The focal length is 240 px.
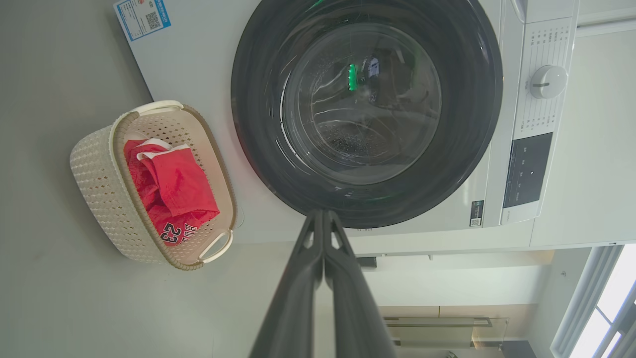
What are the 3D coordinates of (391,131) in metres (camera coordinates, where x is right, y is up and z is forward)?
(0.141, 0.116, 0.480)

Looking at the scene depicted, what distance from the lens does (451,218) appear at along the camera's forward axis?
0.524 m

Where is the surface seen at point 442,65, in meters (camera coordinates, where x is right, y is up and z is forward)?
(0.196, 0.199, 0.386)

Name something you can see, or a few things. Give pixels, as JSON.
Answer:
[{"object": "door", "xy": [367, 112]}]

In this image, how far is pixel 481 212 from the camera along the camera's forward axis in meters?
0.510

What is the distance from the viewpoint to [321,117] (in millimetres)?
492

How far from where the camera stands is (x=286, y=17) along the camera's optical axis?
1.222 feet

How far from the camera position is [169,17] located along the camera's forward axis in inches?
16.15

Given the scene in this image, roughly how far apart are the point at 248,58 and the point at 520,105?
18.50 inches

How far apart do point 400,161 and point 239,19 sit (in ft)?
1.256

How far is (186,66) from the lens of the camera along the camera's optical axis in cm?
44.2

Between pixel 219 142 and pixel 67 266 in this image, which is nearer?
pixel 67 266

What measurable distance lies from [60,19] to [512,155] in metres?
0.806

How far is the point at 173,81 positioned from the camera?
0.454 m

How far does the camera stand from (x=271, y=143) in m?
0.467

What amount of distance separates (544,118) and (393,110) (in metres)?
0.263
